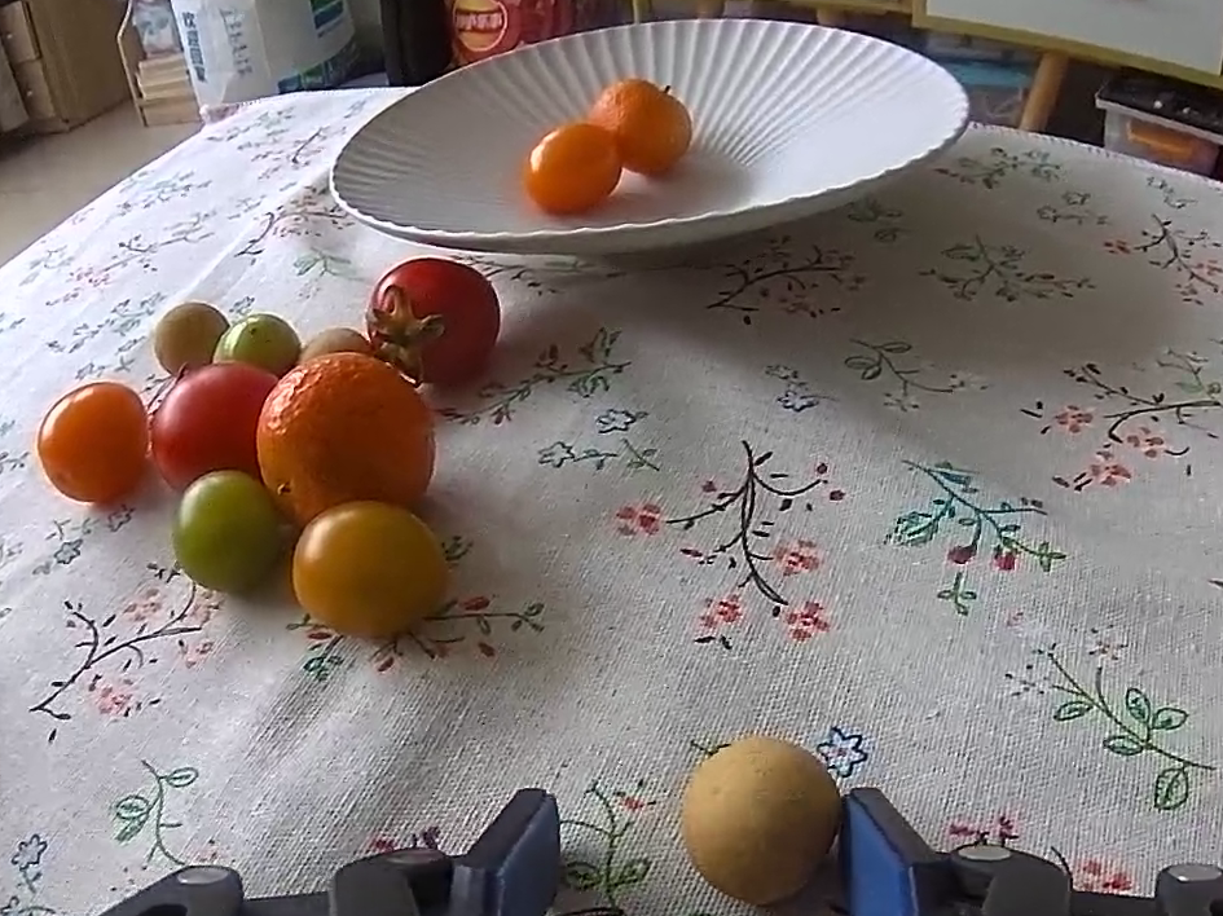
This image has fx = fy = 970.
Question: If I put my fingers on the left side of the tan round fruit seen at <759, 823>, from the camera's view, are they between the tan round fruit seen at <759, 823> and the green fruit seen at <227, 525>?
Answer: Yes.

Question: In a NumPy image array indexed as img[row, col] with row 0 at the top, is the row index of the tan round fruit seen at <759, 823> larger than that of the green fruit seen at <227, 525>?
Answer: Yes.

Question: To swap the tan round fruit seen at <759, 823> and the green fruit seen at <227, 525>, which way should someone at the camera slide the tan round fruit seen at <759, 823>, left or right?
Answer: Left.

